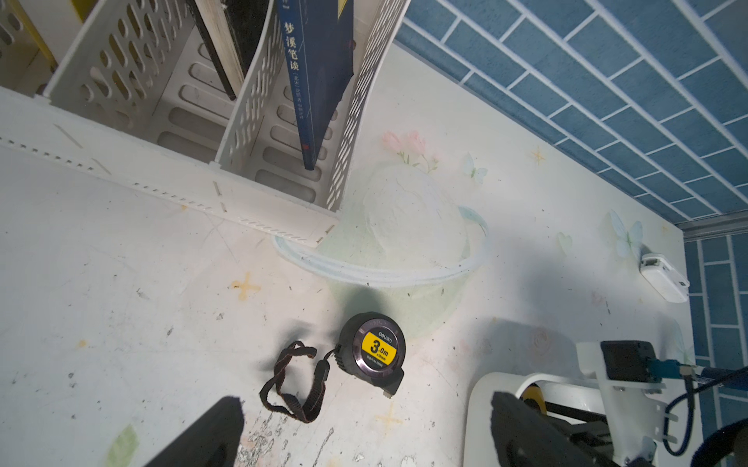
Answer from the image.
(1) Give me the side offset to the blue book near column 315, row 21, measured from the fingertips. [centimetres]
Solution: It's 3.0 centimetres to the left.
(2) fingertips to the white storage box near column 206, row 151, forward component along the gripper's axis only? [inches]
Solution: 7.3 inches from the fingertips.
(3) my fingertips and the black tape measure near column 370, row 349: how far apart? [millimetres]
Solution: That's about 137 millimetres.
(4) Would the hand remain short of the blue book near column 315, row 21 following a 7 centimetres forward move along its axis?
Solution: yes
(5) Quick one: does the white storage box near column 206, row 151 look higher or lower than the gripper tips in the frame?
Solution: In the frame, the white storage box near column 206, row 151 appears higher than the gripper tips.
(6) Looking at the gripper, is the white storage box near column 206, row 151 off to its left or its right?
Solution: Left!
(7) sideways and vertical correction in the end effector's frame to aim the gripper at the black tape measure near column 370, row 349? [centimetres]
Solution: Move 0.4 centimetres to the right and 8.8 centimetres down.
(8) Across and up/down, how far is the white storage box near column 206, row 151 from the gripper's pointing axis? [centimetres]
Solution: The sideways and vertical offset from the gripper's axis to the white storage box near column 206, row 151 is 14.3 centimetres to the left and 5.6 centimetres up.
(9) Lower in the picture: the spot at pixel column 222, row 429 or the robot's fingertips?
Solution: In the picture, the spot at pixel column 222, row 429 appears lower than the robot's fingertips.
